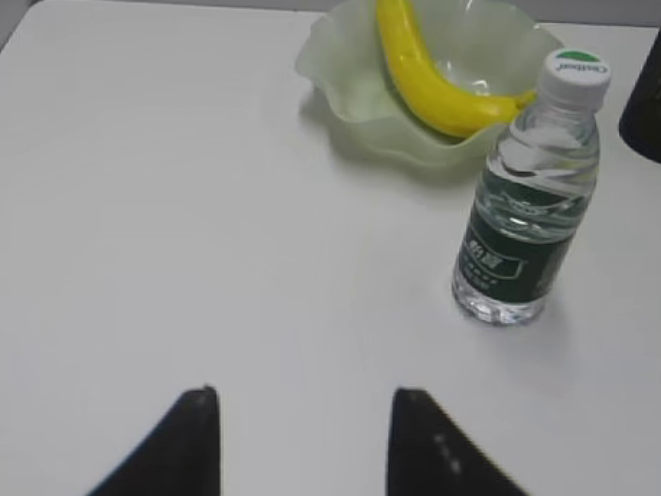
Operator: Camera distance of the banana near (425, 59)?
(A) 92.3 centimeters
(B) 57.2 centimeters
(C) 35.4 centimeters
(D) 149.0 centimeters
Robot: (B) 57.2 centimeters
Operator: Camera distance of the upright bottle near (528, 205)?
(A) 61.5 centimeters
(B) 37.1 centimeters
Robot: (B) 37.1 centimeters
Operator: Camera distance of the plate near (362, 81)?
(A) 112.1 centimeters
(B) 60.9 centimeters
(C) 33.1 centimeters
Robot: (B) 60.9 centimeters
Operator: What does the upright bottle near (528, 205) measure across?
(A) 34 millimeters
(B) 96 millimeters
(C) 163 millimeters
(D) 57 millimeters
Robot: (D) 57 millimeters
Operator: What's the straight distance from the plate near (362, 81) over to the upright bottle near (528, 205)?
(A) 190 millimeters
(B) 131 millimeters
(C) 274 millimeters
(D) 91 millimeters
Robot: (C) 274 millimeters
